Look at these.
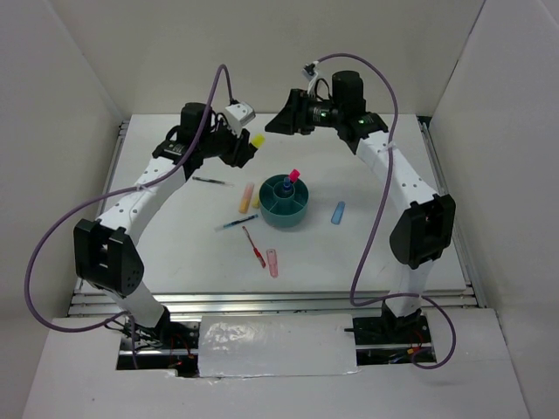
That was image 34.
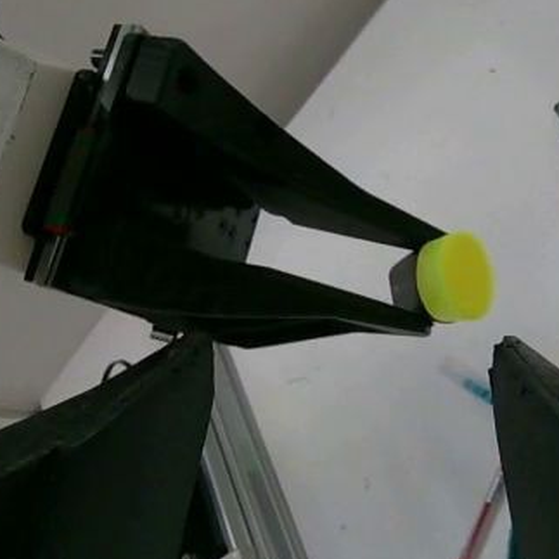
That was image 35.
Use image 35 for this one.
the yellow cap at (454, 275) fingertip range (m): 0.053
